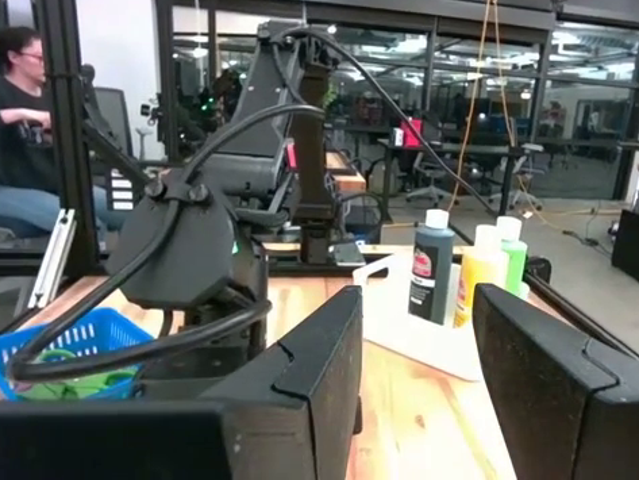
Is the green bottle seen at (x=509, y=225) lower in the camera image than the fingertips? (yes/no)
no
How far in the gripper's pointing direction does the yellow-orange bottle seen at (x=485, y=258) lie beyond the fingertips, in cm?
32.2
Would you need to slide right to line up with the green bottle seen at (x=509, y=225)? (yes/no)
yes
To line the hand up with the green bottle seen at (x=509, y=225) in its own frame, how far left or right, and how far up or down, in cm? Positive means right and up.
(13.4, -11.3)
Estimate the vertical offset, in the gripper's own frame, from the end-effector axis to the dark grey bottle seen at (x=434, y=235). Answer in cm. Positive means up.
-13.3
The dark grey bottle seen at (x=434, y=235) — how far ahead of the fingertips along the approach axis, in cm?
40.7
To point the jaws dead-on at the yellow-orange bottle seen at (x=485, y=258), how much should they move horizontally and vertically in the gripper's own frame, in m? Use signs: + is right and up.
(0.092, -0.126)
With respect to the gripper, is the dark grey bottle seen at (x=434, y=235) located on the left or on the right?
right
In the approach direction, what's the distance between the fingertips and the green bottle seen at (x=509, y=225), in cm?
39.0
